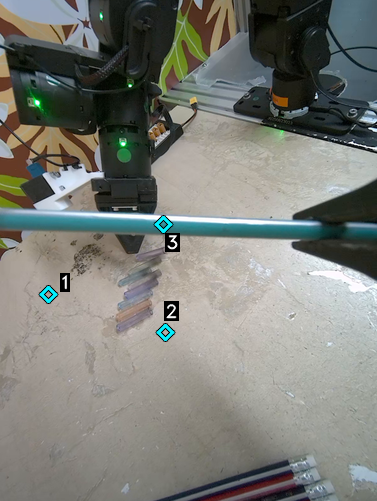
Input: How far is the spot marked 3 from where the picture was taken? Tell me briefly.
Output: That's 6.8cm.
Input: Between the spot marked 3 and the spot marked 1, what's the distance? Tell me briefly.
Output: Around 35.6cm.
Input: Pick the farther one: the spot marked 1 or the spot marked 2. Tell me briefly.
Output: Looks like the spot marked 1.
